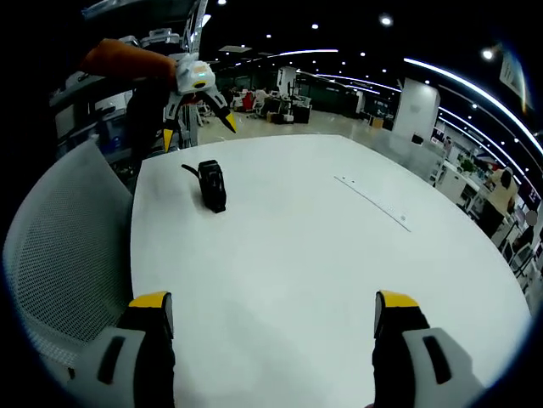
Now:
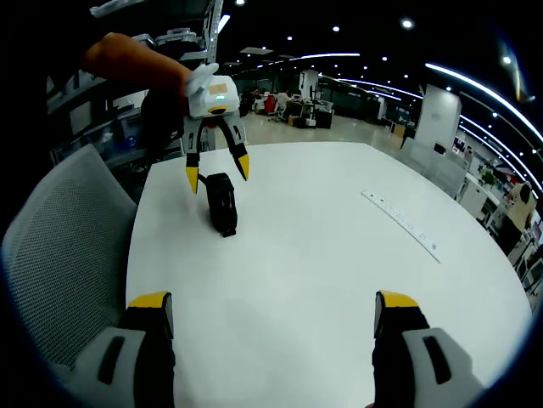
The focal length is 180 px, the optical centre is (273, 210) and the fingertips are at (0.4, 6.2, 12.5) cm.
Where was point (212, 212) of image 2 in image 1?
[204, 194]
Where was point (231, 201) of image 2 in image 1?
[221, 181]
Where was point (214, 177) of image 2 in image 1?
[204, 163]
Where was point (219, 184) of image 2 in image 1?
[209, 169]
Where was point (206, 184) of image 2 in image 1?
[197, 173]
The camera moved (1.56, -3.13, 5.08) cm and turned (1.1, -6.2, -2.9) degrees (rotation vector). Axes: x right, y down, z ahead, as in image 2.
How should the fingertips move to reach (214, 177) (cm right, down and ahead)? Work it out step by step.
Same point in image 1: (204, 163)
Lens distortion: too large to triangulate
Depth ≈ 30.4 cm
Right of the camera ≈ -10.6 cm
Down from the camera ≈ -5.9 cm
From the fingertips = (right, down, depth) − fingertips = (-10.6, -5.9, 30.4) − (0.4, 6.2, 12.5) = (-11.0, -12.1, 17.9) cm
If I closed now, would that point be between the fingertips? no
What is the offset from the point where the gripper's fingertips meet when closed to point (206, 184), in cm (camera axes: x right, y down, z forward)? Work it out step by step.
Same point in image 1: (197, 173)
Lens distortion: too large to triangulate
Depth ≈ 30.4 cm
Right of the camera ≈ -12.0 cm
Down from the camera ≈ -4.5 cm
From the fingertips = (right, down, depth) − fingertips = (-12.0, -4.5, 30.4) − (0.4, 6.2, 12.5) = (-12.4, -10.7, 17.9) cm
If I closed now, would that point be between the fingertips? no
